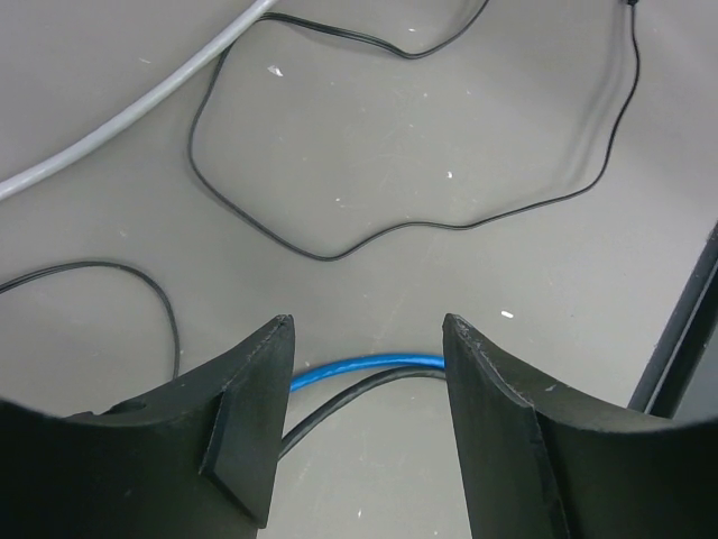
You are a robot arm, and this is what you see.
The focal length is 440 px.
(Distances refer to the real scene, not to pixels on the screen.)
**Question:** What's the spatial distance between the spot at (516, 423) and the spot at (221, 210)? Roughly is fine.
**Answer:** About 7 in

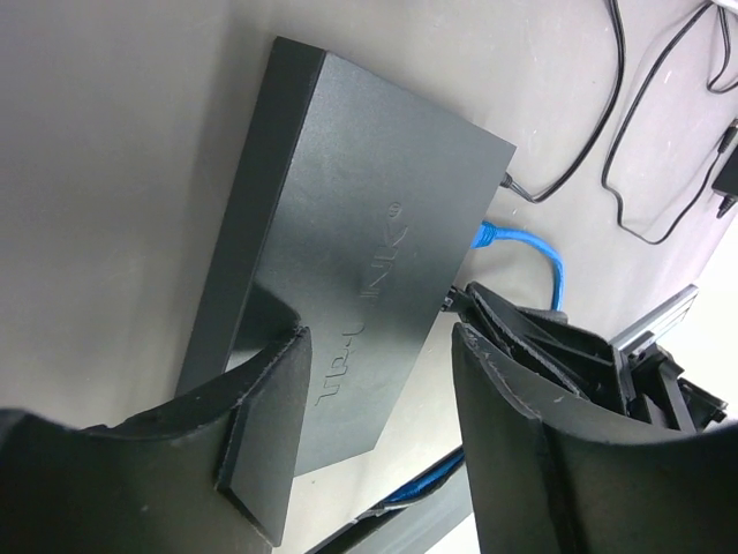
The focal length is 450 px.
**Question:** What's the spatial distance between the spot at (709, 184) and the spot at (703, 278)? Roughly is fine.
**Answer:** About 15 in

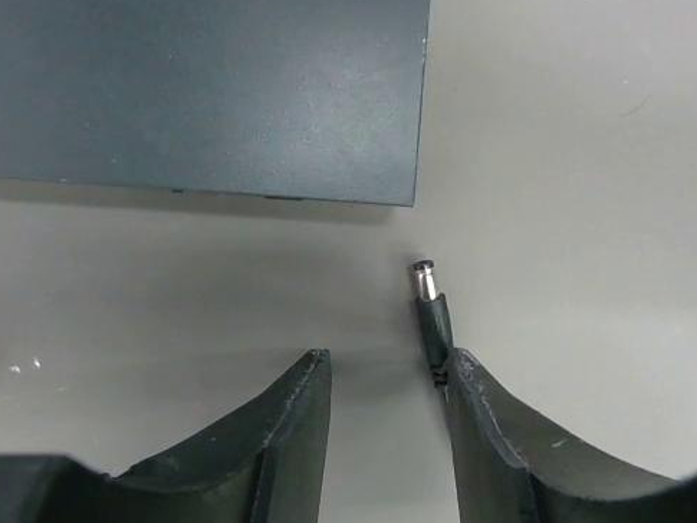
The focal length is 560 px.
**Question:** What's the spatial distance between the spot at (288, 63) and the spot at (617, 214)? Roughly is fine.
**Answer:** About 4 in

